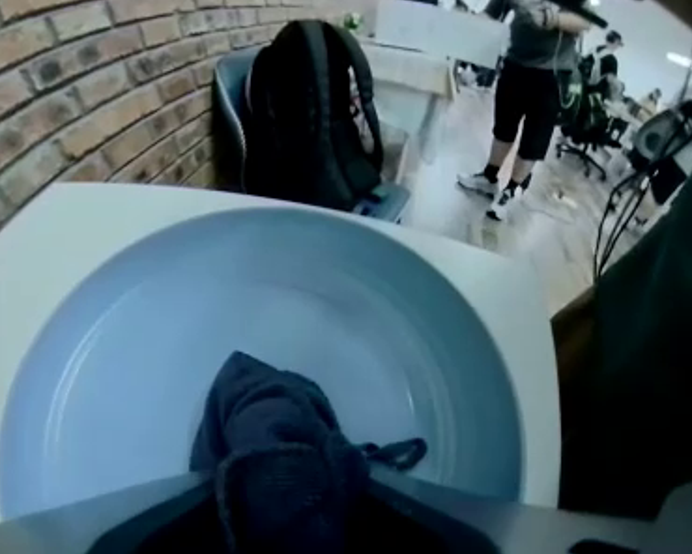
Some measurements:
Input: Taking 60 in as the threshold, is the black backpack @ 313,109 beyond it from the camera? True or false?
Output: False.
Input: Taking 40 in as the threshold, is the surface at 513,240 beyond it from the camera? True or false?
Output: True.
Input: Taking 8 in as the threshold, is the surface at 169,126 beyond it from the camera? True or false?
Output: True.
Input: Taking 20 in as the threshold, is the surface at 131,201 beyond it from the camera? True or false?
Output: False.
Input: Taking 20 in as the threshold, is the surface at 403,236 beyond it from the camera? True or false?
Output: False.
